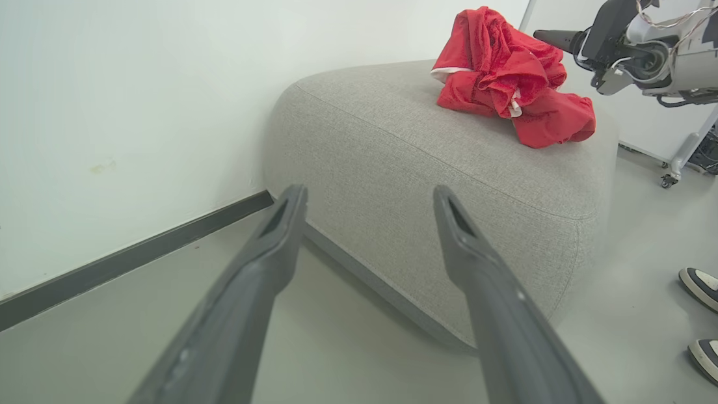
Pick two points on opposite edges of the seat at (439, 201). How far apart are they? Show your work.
Actual span ≈ 55.6 cm
Edge pixels: (261, 158), (604, 242)
Apparent span = √((604 - 261)² + (242 - 158)²) = 353 px
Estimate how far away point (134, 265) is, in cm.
54.8
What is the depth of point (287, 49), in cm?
58.5
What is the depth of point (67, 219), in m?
0.431
